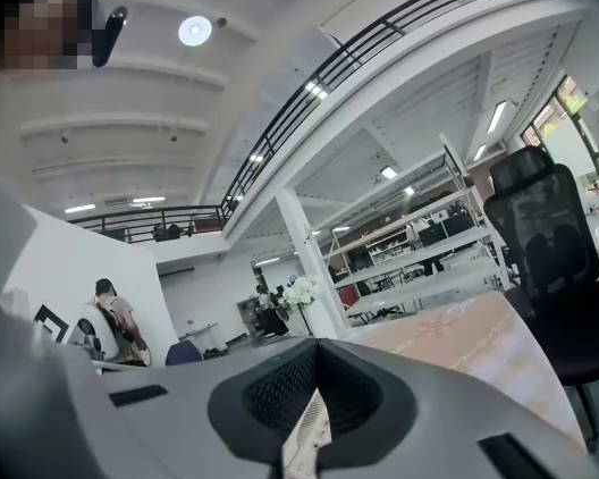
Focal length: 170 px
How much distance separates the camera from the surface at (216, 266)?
Approx. 506 centimeters
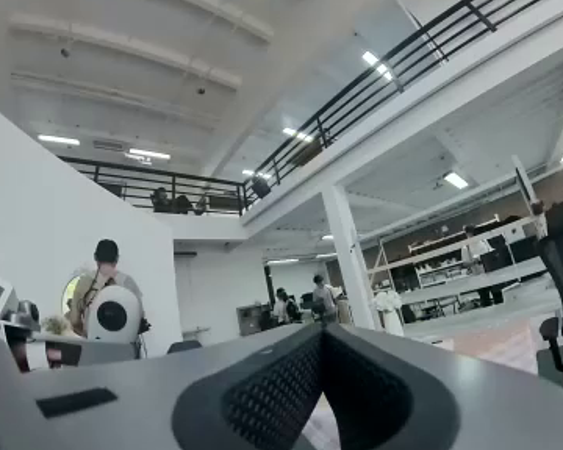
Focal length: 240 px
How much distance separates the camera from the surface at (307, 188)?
Approx. 363 centimeters
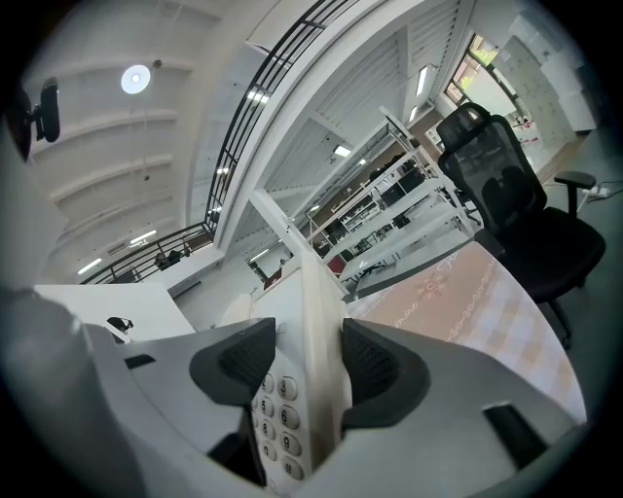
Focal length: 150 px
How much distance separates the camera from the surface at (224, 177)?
Approx. 302 centimeters
